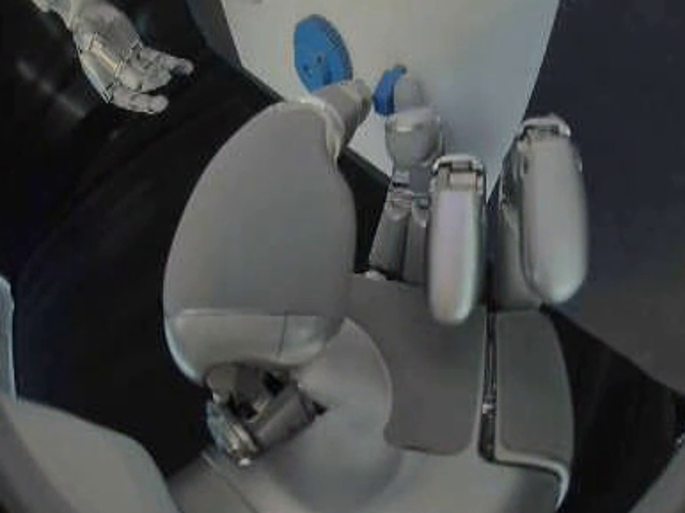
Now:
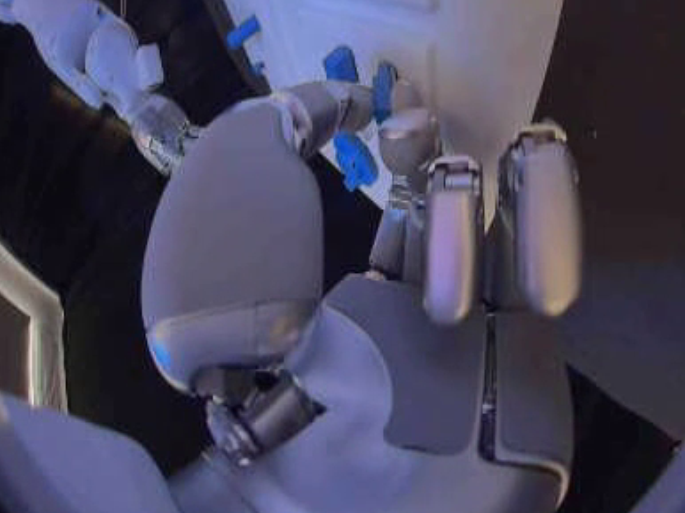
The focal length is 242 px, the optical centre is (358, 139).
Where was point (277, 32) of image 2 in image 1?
out of view
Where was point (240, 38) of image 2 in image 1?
out of view
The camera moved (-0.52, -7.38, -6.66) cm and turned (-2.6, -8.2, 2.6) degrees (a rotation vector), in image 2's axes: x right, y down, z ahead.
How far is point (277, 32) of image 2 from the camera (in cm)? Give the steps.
Same point in image 1: out of view, so can't triangulate
Depth: about 22.8 cm
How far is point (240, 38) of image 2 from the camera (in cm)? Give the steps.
Same point in image 1: out of view, so can't triangulate
Depth: about 22.8 cm
